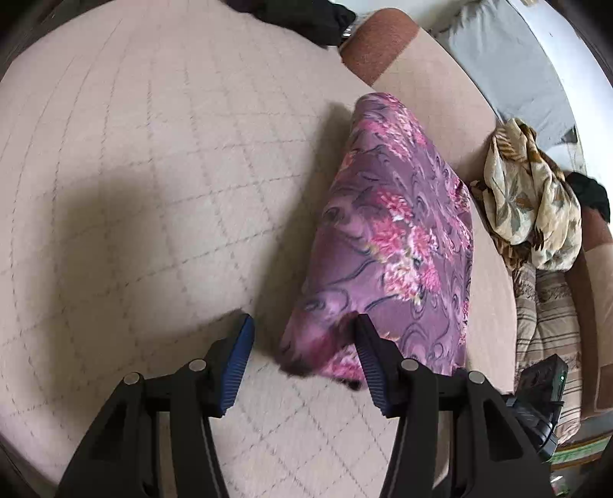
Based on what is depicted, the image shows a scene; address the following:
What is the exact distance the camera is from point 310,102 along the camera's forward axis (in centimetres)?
21.5

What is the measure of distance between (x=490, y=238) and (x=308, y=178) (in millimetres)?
573

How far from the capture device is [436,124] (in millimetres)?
427

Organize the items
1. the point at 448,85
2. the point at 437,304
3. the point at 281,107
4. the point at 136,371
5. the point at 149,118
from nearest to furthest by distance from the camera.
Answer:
the point at 136,371 → the point at 149,118 → the point at 437,304 → the point at 281,107 → the point at 448,85

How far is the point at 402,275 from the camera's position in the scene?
126 mm

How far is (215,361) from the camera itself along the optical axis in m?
0.075

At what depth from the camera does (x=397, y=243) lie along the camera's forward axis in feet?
0.422

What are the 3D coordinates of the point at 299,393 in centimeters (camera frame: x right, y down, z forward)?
(-0.3, 7.6, 11.3)

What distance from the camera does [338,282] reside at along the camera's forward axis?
4.27 inches

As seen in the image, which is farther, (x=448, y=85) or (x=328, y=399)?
(x=448, y=85)

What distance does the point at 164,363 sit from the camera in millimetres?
83

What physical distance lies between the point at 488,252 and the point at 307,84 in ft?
1.668

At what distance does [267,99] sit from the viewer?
0.177 metres

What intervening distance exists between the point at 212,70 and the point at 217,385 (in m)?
0.233

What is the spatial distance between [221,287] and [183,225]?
1.49 inches

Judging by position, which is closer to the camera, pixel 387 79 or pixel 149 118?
pixel 149 118

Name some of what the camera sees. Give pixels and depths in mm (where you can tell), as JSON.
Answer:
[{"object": "purple floral garment", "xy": [394, 245], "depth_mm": 127}, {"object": "beige quilted cushion", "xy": [153, 184], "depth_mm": 104}, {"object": "cream floral cloth", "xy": [532, 199]}]

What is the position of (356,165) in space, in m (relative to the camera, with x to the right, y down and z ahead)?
(0.034, -0.059, 0.144)
